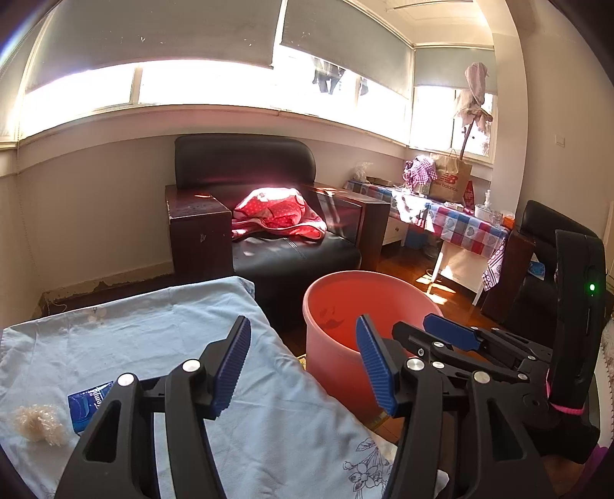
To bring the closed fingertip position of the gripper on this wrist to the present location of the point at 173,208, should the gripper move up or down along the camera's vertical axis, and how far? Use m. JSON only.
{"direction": "up", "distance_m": 0.200}

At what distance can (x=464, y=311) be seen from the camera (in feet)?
3.940

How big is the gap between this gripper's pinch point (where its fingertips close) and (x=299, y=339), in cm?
84.0

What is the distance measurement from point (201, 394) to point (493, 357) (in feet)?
0.643

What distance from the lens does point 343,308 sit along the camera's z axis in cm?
45.6

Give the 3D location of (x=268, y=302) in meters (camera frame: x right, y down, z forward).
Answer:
(-0.129, 0.149, 0.829)

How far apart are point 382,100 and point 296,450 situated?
2432mm

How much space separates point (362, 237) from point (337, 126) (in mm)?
1034

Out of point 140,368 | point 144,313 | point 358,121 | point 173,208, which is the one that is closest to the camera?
point 140,368

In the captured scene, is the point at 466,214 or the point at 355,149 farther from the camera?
the point at 355,149

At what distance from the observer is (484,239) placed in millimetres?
1109

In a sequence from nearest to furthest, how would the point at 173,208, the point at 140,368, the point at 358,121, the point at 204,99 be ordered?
the point at 140,368 → the point at 173,208 → the point at 204,99 → the point at 358,121

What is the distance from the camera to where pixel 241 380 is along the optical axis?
0.250 metres

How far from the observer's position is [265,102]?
49.51 inches

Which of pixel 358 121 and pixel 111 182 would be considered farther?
pixel 358 121

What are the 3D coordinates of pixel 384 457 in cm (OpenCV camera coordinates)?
(7.7, 19.0, 15.9)

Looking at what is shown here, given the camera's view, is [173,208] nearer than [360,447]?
No

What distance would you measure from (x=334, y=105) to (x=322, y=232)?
122.7 centimetres

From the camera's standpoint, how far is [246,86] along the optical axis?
113.7cm

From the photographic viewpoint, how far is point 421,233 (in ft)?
6.589

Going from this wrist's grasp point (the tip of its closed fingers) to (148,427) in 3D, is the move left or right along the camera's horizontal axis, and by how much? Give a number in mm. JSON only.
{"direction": "left", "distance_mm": 53}

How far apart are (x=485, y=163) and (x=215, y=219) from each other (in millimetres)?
2126

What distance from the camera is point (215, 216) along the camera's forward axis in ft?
2.036

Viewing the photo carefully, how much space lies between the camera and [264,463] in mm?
157

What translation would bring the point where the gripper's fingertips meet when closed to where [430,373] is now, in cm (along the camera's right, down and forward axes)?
(4.5, 0.5, -6.2)

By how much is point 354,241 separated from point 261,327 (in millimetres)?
773

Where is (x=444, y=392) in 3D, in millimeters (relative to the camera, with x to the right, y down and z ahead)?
(49, 46, 63)
